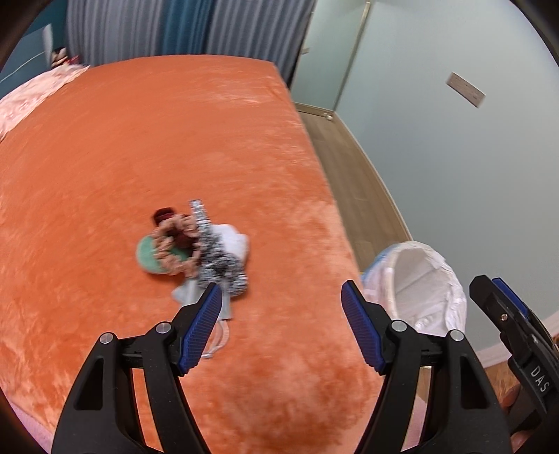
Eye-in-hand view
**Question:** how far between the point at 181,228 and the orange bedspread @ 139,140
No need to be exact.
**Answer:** Roughly 13 inches.

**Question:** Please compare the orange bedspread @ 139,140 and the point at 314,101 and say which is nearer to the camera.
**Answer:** The orange bedspread @ 139,140.

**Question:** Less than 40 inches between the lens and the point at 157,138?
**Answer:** Yes.

